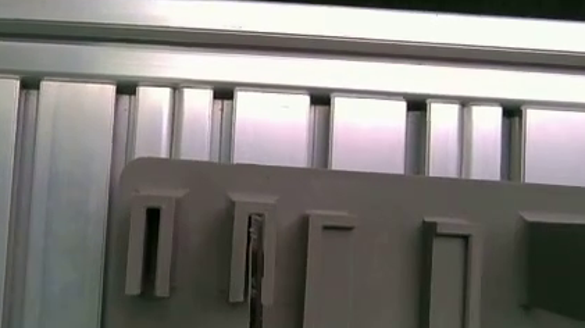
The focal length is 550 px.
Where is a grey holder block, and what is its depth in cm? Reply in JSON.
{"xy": [453, 242], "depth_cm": 20.5}
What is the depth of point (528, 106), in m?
0.22
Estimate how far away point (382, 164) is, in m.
0.22
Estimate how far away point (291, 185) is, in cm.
21.4
